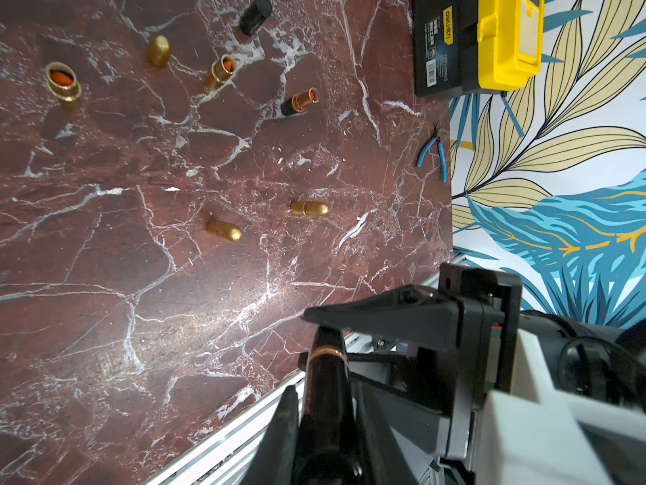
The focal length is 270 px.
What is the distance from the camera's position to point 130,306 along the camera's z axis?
0.953 feet

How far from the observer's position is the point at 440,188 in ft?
2.20

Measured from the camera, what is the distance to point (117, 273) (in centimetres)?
28.1

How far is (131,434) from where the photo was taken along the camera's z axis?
30.3cm

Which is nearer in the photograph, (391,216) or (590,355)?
(590,355)

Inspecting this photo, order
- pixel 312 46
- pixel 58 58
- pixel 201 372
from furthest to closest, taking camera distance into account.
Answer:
pixel 312 46 > pixel 201 372 > pixel 58 58

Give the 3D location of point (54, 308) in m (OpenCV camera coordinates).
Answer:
(-0.248, 0.057, 0.254)

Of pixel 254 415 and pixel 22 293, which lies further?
pixel 254 415

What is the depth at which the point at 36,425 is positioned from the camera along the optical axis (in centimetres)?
25.5

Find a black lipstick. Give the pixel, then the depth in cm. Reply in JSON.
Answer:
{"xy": [324, 378], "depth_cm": 10.2}

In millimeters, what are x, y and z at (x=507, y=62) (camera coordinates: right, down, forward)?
(298, -272, 431)

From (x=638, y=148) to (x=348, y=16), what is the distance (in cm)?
56.3

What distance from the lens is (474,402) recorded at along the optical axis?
0.13 m

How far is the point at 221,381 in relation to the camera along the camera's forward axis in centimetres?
36.3

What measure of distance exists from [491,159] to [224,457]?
0.79 metres

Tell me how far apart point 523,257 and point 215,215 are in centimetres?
72.1

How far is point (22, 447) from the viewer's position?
0.25 meters

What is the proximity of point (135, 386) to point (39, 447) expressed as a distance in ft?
0.26
